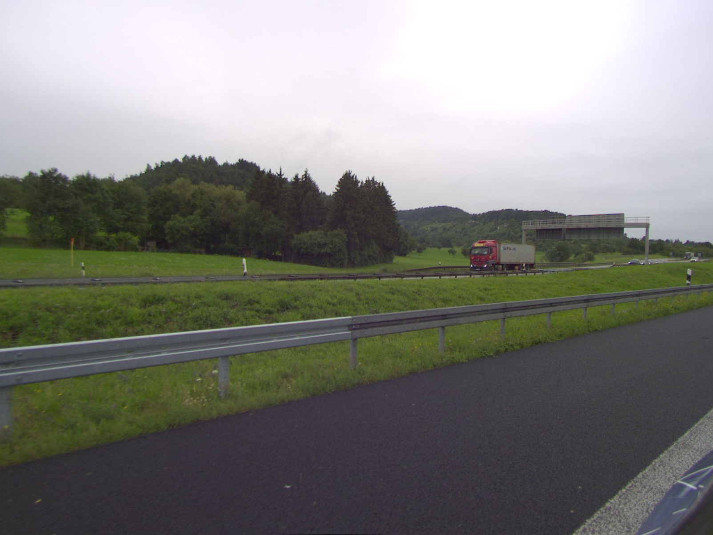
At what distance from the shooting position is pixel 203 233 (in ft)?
258

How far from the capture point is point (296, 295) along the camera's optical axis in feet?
34.6

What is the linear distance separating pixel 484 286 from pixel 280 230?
61.5m

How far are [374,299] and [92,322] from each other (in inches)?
268

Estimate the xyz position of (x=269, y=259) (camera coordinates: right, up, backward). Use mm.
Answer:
(-13559, 1202, -68108)

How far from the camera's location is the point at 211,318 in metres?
8.48

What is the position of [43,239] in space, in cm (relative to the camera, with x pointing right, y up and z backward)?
(-4401, 379, -6016)

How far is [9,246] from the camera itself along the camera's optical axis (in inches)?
1897

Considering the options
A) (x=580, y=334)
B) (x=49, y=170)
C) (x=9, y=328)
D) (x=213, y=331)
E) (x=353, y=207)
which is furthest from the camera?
(x=353, y=207)

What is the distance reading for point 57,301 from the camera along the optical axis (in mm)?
7648

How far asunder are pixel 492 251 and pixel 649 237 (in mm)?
34245

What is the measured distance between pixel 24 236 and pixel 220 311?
6450 cm

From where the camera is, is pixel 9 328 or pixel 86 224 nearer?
pixel 9 328

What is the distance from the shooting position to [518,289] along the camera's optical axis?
17.6 meters

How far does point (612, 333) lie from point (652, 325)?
2.27 metres

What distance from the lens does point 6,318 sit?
674 cm

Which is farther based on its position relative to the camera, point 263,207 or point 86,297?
point 263,207

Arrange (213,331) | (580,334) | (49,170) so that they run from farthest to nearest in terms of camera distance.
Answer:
(49,170) > (580,334) > (213,331)

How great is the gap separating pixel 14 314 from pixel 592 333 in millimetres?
10923

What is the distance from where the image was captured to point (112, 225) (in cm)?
6435

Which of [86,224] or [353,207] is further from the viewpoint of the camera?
[353,207]

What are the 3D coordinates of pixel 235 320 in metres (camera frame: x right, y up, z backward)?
(-2.41, -1.01, -8.69)

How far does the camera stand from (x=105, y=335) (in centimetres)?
712
